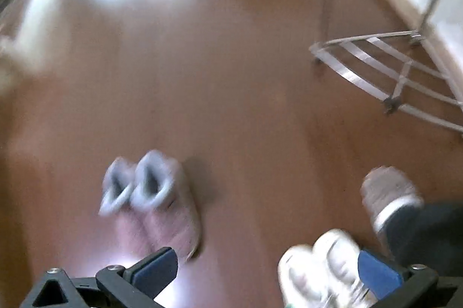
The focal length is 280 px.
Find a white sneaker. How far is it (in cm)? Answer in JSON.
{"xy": [309, 303], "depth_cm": 49.1}
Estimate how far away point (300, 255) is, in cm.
54.5
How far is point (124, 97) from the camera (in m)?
0.715
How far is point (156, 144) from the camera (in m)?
0.670
